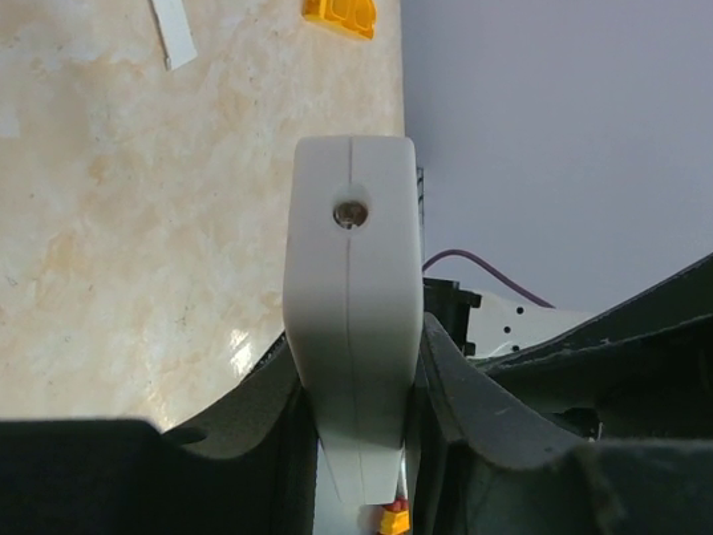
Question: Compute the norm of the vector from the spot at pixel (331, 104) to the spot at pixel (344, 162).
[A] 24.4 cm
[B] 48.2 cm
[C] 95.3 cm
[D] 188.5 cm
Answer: [B]

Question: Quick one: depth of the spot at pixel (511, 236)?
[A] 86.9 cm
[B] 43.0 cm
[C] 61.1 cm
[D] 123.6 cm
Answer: [A]

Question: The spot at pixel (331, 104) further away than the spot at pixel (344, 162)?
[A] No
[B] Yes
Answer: [B]

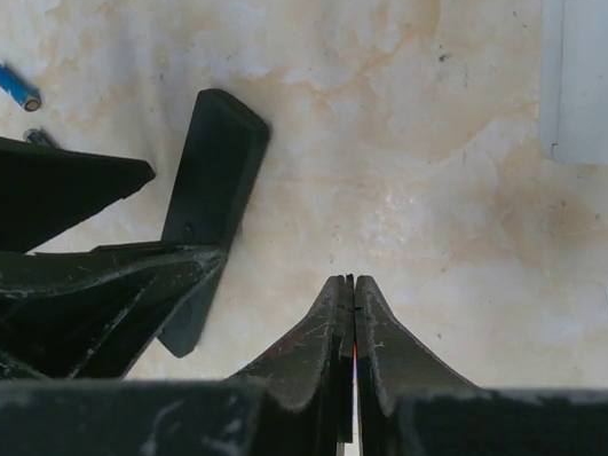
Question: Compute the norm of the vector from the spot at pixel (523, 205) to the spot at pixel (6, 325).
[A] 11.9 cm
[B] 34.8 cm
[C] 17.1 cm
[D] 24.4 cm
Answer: [C]

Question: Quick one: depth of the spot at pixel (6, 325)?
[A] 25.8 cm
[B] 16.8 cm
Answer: [B]

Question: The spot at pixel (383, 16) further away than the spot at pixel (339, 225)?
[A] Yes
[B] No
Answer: [B]

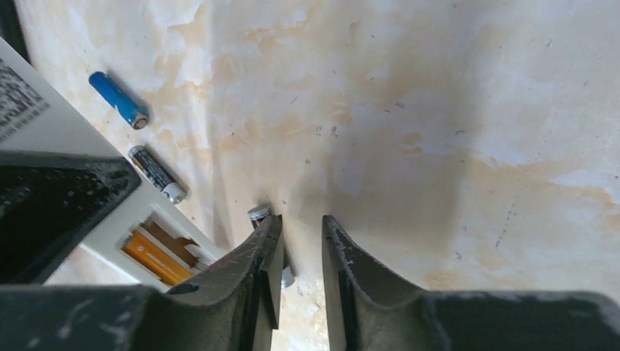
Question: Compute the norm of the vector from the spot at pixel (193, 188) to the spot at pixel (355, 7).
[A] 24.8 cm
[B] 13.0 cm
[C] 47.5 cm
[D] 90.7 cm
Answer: [B]

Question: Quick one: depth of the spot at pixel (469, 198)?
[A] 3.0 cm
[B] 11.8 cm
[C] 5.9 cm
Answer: [B]

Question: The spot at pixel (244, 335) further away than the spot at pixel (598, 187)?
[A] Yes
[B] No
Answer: [B]

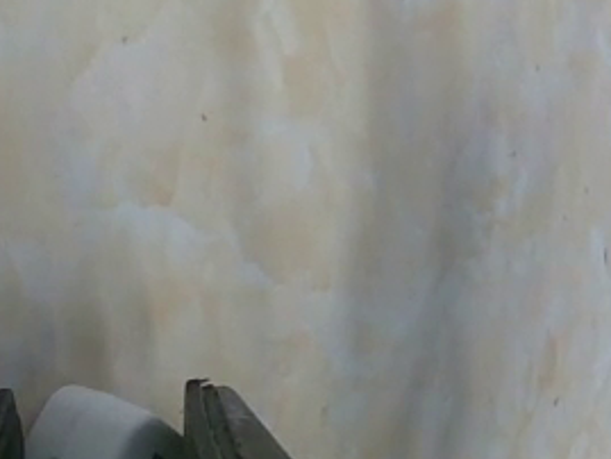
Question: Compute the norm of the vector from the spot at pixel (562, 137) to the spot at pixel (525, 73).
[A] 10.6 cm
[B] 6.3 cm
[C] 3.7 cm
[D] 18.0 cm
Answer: [C]

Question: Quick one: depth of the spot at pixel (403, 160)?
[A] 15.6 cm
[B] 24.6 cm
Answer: [B]

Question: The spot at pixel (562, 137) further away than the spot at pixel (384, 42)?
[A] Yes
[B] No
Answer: [A]

